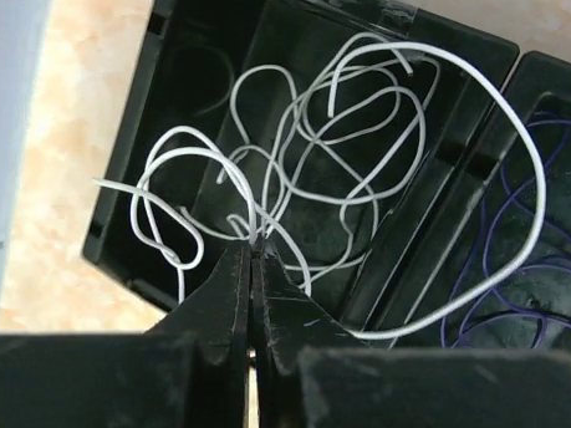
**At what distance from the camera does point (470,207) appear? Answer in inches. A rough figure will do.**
6 in

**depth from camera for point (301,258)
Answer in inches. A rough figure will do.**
10 in

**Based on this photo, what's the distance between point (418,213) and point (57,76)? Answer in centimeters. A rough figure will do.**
24 cm

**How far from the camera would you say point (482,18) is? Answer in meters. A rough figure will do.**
0.21 m

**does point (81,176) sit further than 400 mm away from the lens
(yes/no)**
No

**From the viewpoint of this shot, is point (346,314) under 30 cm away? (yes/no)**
Yes

